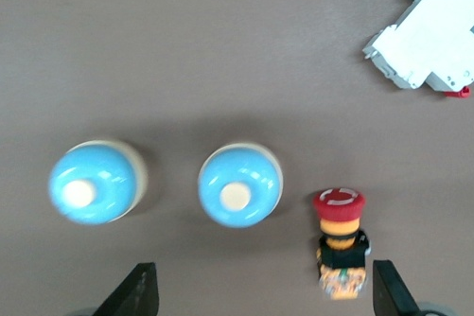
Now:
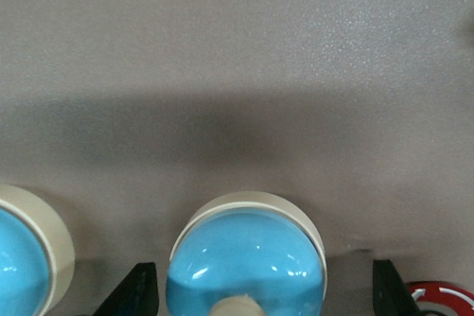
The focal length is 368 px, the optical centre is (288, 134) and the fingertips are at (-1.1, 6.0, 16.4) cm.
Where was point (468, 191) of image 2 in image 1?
[355, 137]
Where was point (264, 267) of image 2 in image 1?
[249, 173]
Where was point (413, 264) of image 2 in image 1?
[327, 177]
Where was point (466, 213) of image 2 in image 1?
[354, 148]
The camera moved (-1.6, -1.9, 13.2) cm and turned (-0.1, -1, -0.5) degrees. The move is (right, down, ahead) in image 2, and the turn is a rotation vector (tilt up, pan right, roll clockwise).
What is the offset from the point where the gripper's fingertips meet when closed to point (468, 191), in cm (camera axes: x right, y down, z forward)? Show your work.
In image 1: (355, 137)
Lens distortion: small
With the camera's turn undone = (355, 137) rotated by (0.1, 1, 0.5) degrees = (362, 137)
Parallax in x = 362 - 468 = -106 px
Pixels from centre = 362 - 288 = 74 px
Depth = (focal length · move right - pixels from centre · move ahead) / parallax = (368 · (-1.6) - 74 · 13.2) / (-106) = (-588.8 - 976.8) / (-106) = -1565.6 / (-106) = 14.8 cm
Right of the camera = (x - centre x) · depth / focal length = (468 - 288) · 14.8 / 368 = 7.2 cm
Down from the camera = (y - centre y) · depth / focal length = (191 - 134) · 14.8 / 368 = 2.3 cm
From the fingertips = (right, down, depth) - fingertips = (7.2, 2.3, 14.8) - (-1.1, 6.0, 16.4) = (8.3, -3.7, -1.6) cm
Would closing now pinch that exact spot? no
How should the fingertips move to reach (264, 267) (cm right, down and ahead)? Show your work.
In image 1: (249, 173)
Lens distortion: small
With the camera's turn undone = (249, 173) rotated by (0.1, 1, 0.5) degrees = (255, 172)
Parallax in y = 172 - 267 = -95 px
Pixels from centre = 172 - 134 = 38 px
Depth = (focal length · move down - pixels from centre · move ahead) / parallax = (368 · (-1.9) - 38 · 13.2) / (-95) = (-699.2 - 501.6) / (-95) = -1200.8 / (-95) = 12.6 cm
Right of the camera = (x - centre x) · depth / focal length = (264 - 288) · 12.6 / 368 = -0.8 cm
Down from the camera = (y - centre y) · depth / focal length = (267 - 134) · 12.6 / 368 = 4.6 cm
From the fingertips = (right, down, depth) - fingertips = (-0.8, 4.6, 12.6) - (-1.1, 6.0, 16.4) = (0.3, -1.4, -3.8) cm
Would closing now pinch that exact spot? no
